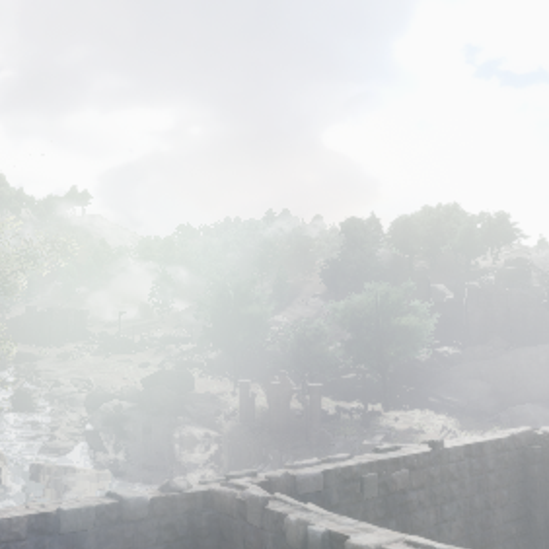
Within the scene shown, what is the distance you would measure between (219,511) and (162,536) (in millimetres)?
1006

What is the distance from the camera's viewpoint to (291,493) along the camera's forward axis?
42.6 feet

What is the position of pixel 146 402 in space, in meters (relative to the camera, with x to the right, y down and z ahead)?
(-11.83, 11.55, 61.43)

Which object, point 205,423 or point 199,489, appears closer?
point 199,489

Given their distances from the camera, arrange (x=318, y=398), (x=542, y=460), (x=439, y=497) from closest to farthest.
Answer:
1. (x=439, y=497)
2. (x=542, y=460)
3. (x=318, y=398)

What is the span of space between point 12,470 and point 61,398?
23026 millimetres

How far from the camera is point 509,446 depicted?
54.9ft

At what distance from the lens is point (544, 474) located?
1698 centimetres

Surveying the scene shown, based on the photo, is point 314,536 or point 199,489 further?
point 199,489

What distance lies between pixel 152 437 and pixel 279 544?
4944cm

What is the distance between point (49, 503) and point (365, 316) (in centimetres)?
5755

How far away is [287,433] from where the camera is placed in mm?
55606

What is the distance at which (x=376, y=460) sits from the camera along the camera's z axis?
1427 cm

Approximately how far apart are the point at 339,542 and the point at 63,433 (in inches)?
2370

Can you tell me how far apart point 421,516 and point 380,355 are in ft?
162

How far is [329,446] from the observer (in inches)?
2069

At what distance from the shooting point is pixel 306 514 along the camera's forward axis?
10.2 m

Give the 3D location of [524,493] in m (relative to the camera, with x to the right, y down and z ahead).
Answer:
(6.50, 5.54, 16.96)

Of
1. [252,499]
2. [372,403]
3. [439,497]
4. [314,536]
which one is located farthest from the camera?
[372,403]

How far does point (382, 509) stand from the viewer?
14.2 m

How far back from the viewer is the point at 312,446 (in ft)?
175

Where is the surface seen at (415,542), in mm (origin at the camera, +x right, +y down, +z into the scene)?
(1845, 3387, 8622)

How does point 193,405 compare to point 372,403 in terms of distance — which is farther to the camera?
point 372,403
